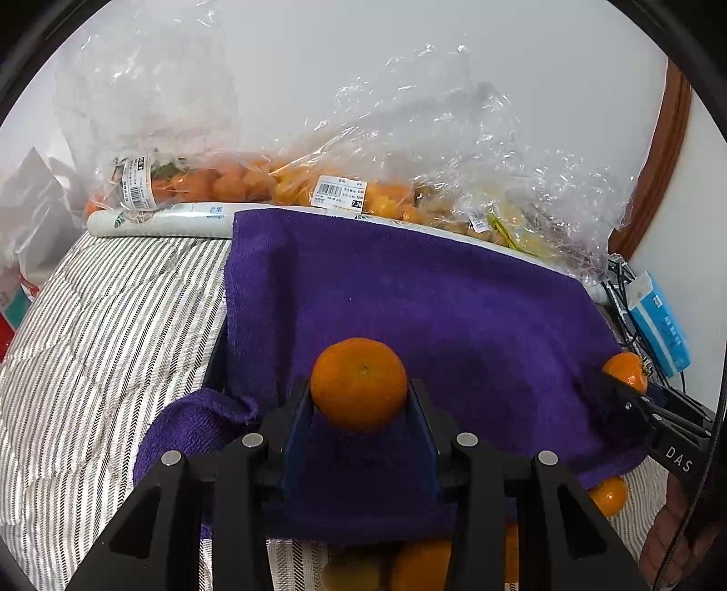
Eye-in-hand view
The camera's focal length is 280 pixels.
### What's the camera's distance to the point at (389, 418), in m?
0.104 meters.

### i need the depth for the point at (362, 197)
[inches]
10.4 inches.

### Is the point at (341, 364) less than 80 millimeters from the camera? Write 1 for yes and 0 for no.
0

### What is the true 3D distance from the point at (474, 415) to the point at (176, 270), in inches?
9.7 inches.

